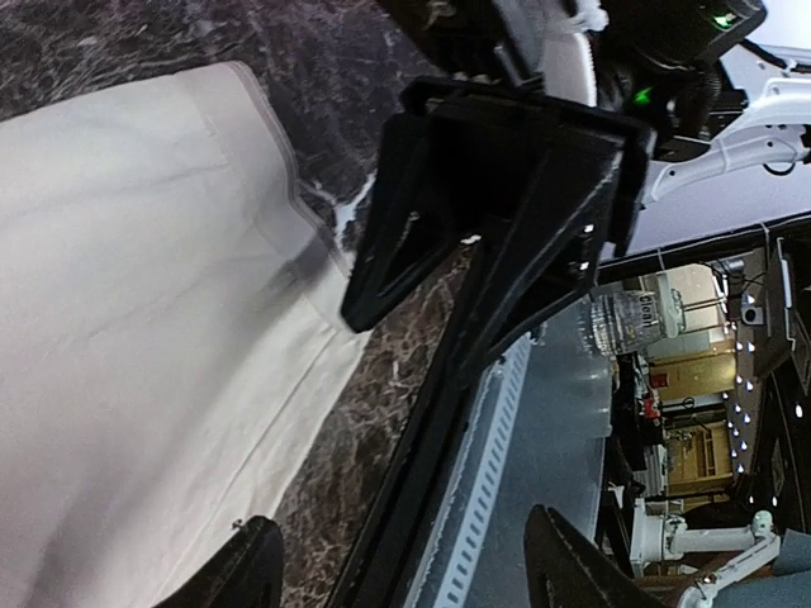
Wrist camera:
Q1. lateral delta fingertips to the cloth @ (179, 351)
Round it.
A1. Maybe 8 cm left.

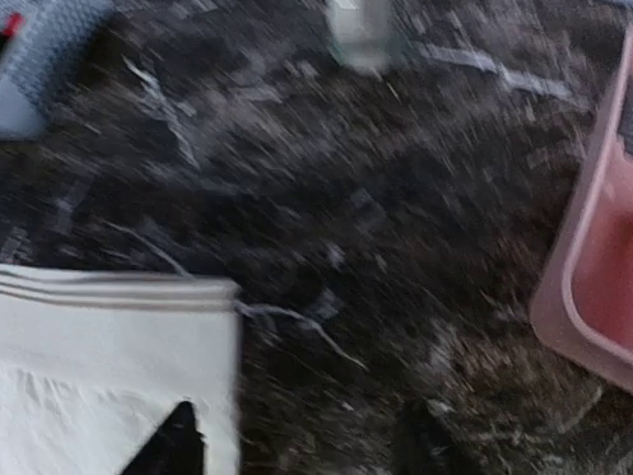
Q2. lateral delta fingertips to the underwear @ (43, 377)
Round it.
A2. Maybe 20 cm left.

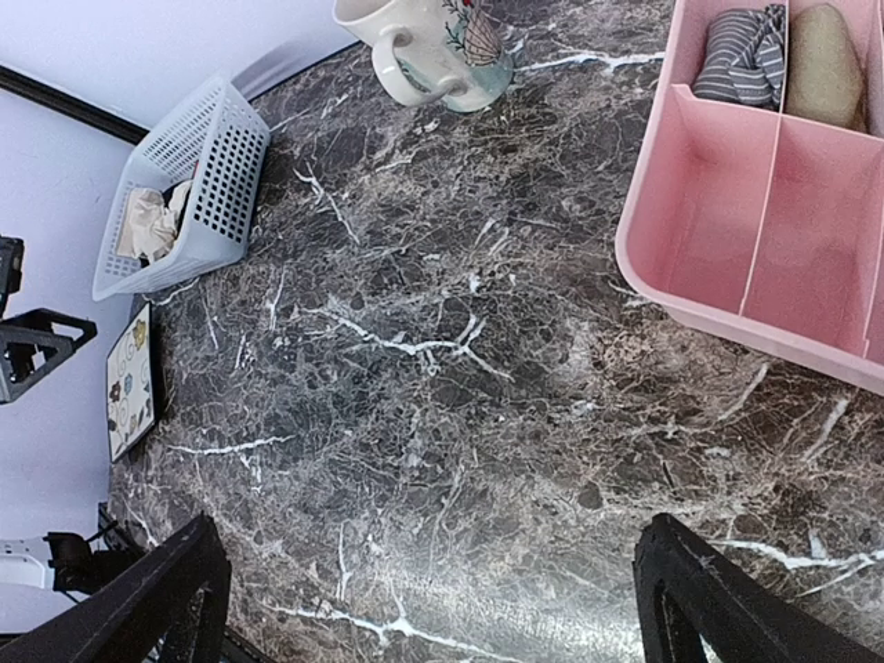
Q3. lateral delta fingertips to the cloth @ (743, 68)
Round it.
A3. Maybe 17 cm right.

